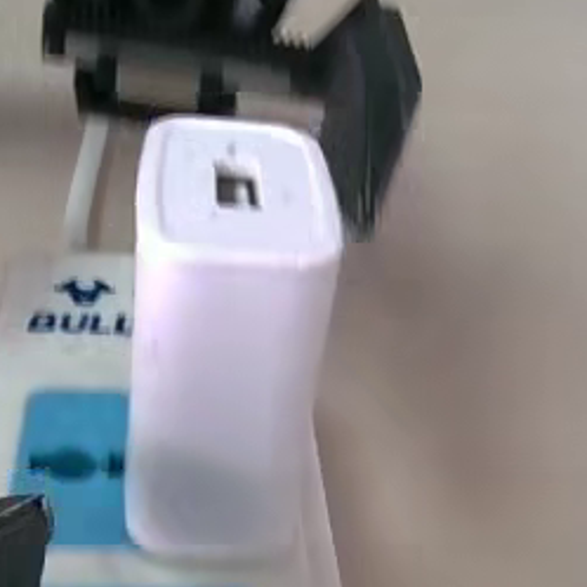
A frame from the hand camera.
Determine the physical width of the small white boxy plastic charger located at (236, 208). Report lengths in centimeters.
That'd be about 2.3 centimeters.
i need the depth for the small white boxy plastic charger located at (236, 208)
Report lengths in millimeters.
About 111 millimeters from the camera.
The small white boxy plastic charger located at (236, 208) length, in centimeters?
I'd put the small white boxy plastic charger located at (236, 208) at 6.0 centimeters.
